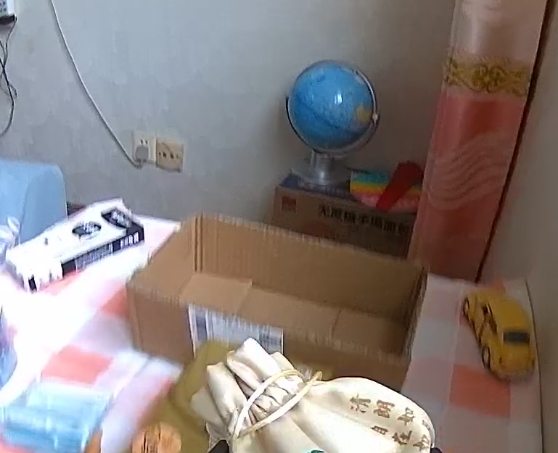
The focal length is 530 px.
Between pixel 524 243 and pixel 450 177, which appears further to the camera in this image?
pixel 450 177

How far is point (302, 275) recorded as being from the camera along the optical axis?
50.6cm

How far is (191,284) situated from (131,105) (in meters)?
1.147

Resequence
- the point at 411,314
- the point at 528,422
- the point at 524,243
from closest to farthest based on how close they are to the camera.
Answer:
the point at 528,422 → the point at 411,314 → the point at 524,243

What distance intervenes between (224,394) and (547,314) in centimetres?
44.7

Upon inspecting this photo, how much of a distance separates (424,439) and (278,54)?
1335 millimetres

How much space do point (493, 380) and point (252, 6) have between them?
1159 mm

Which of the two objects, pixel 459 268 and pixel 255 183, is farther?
pixel 255 183

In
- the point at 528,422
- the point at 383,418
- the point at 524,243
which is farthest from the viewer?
the point at 524,243

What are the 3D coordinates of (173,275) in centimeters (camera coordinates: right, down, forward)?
(-9.7, 4.4, 49.3)

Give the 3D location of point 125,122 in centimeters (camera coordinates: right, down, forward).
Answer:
(-45.7, -32.2, 156.4)

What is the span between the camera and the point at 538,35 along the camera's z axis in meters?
0.786

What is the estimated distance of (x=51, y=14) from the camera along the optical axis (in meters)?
1.472

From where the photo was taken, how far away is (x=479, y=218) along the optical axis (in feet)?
3.094

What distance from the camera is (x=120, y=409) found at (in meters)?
0.388

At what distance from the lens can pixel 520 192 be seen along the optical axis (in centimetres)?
77.9

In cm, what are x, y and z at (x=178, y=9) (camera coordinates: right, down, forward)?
(-27.6, -59.8, 137.3)

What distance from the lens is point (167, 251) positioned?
474mm

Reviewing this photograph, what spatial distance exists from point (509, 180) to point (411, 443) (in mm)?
904

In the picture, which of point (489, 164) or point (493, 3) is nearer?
point (493, 3)

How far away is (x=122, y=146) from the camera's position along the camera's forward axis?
1602 mm

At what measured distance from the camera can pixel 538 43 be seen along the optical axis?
810 millimetres

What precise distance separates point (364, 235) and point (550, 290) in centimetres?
71.8
